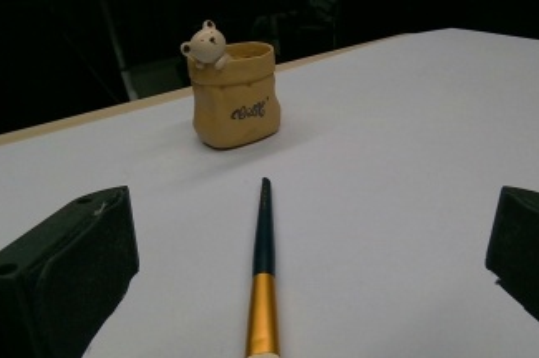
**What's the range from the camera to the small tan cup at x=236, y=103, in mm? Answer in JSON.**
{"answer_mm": 310}

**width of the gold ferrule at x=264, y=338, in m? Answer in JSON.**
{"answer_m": 0.013}

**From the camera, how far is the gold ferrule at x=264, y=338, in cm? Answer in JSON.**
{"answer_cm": 16.2}

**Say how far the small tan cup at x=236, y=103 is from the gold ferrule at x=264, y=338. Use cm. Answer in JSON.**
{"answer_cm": 21.0}

